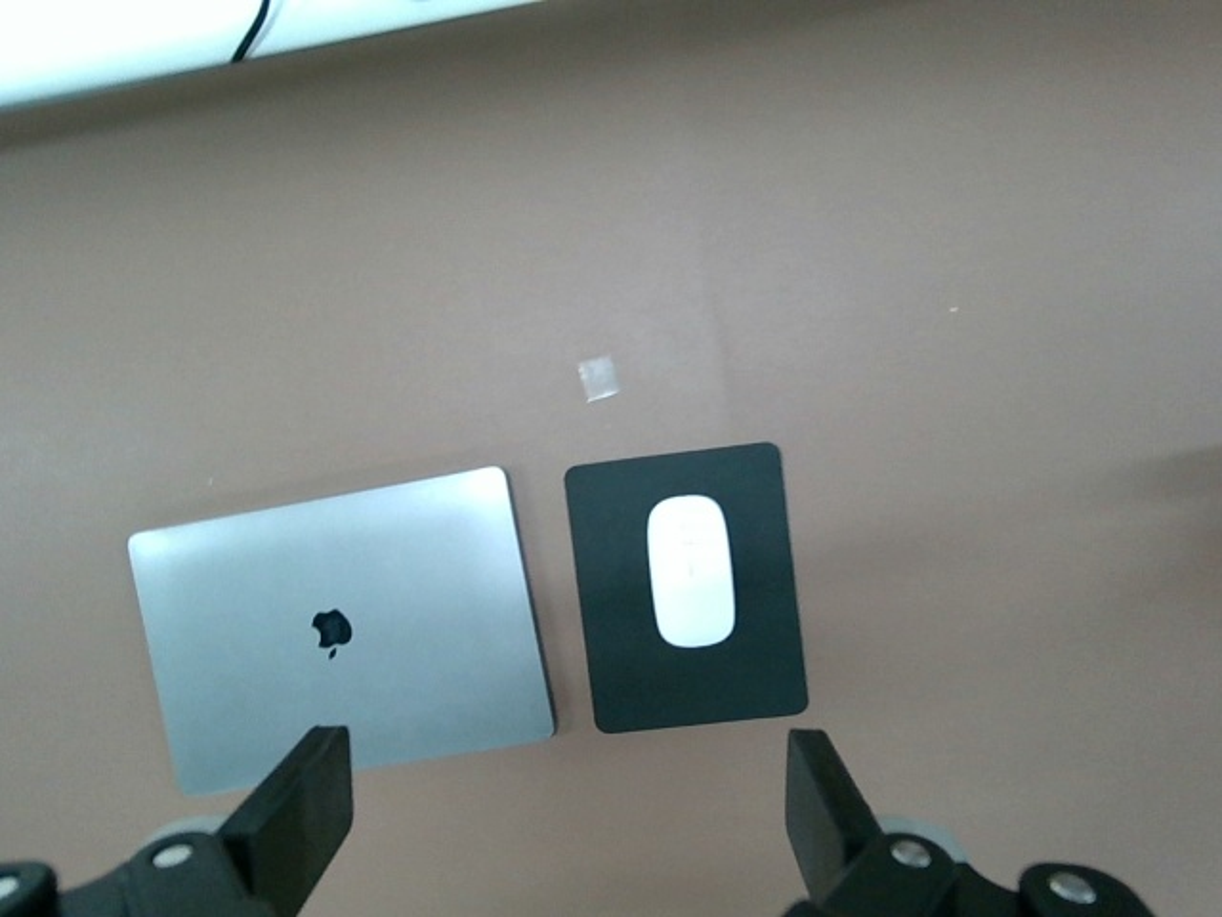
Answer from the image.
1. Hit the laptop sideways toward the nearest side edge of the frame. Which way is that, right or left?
Left
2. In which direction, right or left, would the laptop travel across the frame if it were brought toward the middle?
Right
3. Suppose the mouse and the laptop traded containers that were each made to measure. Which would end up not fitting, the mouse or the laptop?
The laptop
